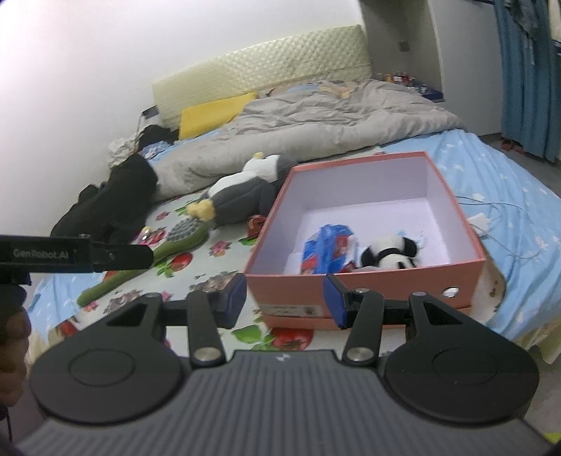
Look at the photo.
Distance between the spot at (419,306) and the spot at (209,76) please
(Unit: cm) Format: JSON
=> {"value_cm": 220.5}
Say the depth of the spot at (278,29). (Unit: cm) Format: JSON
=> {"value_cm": 171.5}
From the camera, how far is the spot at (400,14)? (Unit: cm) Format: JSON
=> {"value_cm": 152.8}
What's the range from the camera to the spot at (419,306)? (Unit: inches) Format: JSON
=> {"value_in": 3.0}
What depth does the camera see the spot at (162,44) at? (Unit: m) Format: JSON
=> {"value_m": 1.692}
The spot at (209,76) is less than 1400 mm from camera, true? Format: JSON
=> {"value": false}
